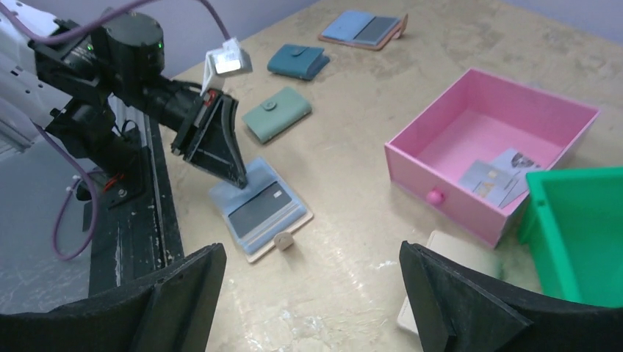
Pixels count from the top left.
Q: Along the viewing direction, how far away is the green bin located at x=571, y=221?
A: Approx. 33.5 cm
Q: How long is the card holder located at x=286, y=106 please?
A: Approx. 10.8 cm
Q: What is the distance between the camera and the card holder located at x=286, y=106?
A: Approx. 55.2 cm
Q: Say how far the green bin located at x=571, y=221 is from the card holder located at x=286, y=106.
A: Approx. 42.6 cm
